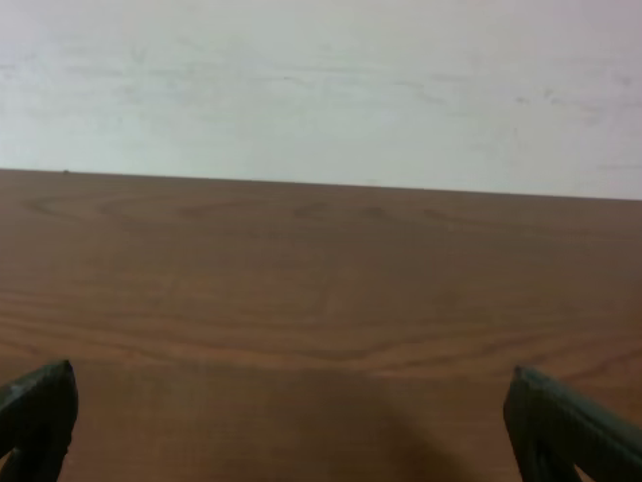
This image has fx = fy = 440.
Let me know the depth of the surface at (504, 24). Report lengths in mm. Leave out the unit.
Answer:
517
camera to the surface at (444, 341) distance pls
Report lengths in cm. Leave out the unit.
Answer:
36.4
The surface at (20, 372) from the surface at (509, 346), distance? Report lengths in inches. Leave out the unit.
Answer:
14.7
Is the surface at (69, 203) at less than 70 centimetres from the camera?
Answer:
Yep
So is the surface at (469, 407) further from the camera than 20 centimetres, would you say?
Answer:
Yep
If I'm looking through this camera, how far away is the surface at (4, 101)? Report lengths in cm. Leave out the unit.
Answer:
54.4
